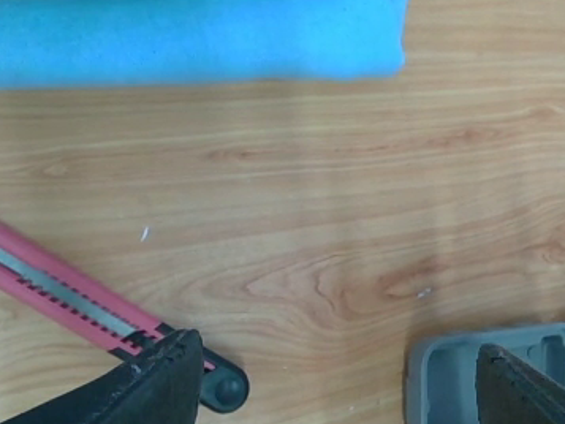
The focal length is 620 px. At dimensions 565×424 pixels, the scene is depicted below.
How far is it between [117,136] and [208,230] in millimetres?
61

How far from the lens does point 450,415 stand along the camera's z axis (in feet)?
1.190

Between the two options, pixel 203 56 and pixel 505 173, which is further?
pixel 505 173

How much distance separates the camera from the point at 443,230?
0.369m

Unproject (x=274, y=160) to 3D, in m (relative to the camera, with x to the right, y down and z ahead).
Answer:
(-0.004, -0.026, 0.328)

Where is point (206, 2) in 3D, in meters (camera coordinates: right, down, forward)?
(-0.032, -0.091, 0.284)

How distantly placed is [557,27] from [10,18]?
1.078ft

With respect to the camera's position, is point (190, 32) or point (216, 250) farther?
point (216, 250)

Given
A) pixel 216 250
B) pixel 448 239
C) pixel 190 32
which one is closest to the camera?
pixel 190 32

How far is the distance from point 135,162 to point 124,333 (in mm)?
80

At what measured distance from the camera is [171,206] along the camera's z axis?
0.308 metres

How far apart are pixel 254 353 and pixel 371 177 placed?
11.7 centimetres

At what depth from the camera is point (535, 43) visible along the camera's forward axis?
0.399 meters

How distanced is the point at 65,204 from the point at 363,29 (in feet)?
0.544

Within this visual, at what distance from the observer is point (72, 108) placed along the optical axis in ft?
0.959

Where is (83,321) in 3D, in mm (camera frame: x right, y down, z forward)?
(-88, 49, 280)

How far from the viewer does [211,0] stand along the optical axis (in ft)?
0.934

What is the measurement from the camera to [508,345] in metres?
0.373

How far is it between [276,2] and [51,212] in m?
0.140

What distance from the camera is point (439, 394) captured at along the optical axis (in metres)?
0.361

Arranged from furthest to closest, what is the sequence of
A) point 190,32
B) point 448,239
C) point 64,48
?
point 448,239 → point 190,32 → point 64,48

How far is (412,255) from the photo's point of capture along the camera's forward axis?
0.360 meters

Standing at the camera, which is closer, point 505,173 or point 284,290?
point 284,290
